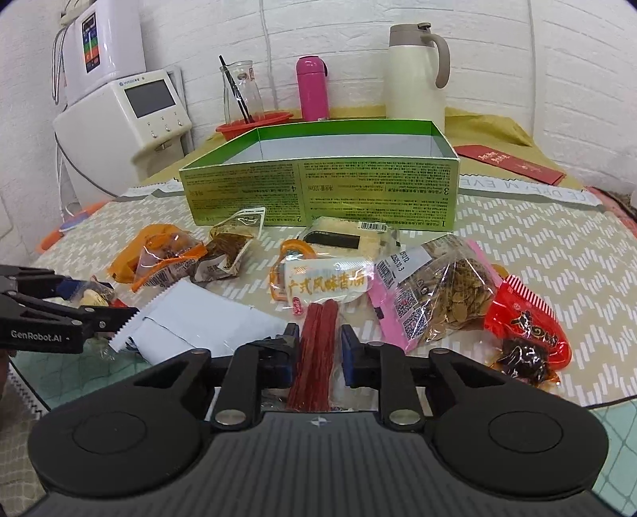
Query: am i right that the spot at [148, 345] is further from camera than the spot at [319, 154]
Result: No.
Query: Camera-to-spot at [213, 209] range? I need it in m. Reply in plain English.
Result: The spot at [213, 209] lies at roughly 0.310 m from the camera.
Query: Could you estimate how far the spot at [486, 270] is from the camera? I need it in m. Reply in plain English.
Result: The estimated depth of the spot at [486, 270] from the camera is 0.160 m.
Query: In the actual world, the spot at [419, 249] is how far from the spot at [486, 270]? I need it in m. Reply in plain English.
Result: Measured point to point, the spot at [419, 249] and the spot at [486, 270] are 0.046 m apart.
